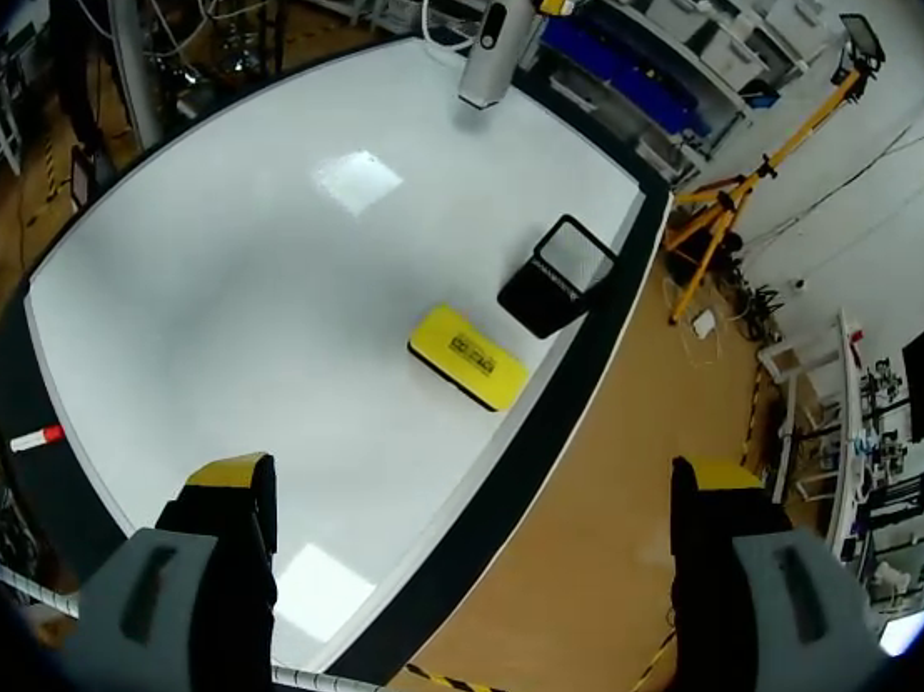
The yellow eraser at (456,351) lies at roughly 32cm from the camera.
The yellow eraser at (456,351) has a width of 5cm.
